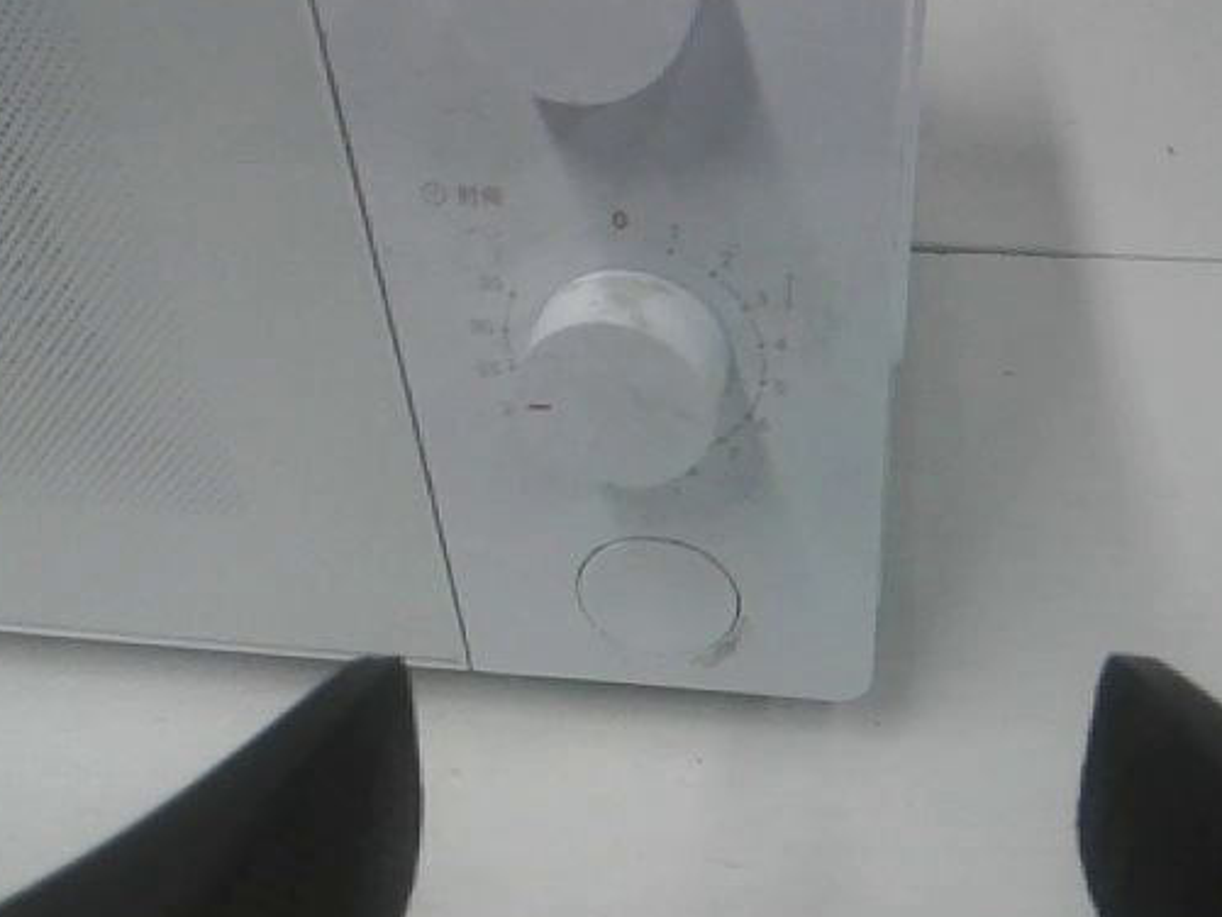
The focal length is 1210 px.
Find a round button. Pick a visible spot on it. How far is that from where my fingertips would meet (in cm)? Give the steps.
Where the fingertips would meet: pixel (747, 744), depth ~ 12.0 cm
Round button: pixel (659, 598), depth ~ 26.3 cm
Ahead = object depth - fingertip depth = 26.3 - 12.0 = 14.3 cm
Right of the fingertips ~ -1.9 cm
Down from the fingertips ~ 0.6 cm
Distance = sqrt(ahead**2 + right**2 + down**2) = sqrt(14.3**2 + (-1.9)**2 + 0.6**2) = 14.4 cm
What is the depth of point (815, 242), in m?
0.21
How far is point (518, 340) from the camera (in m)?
0.23
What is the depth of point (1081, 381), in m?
0.41
